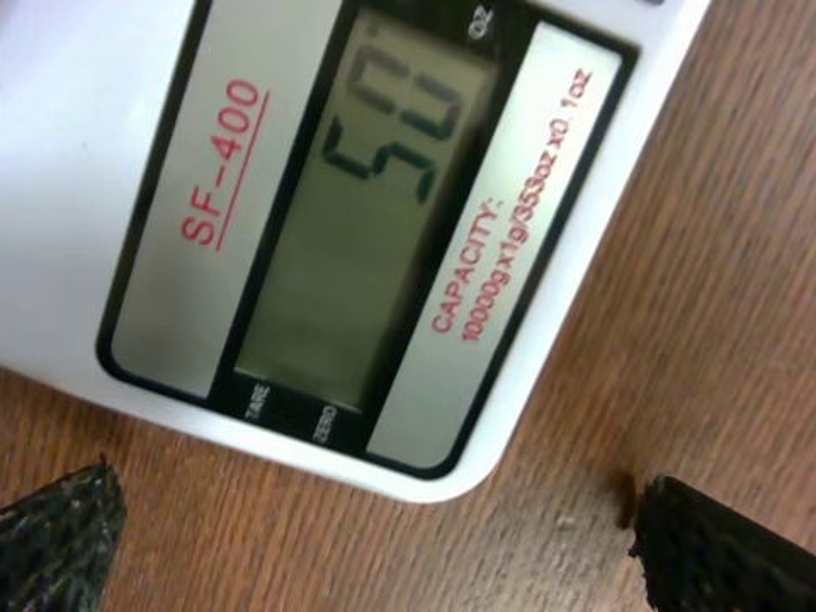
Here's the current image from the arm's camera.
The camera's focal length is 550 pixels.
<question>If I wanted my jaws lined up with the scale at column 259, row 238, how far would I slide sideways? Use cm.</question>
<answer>1.7 centimetres to the left</answer>
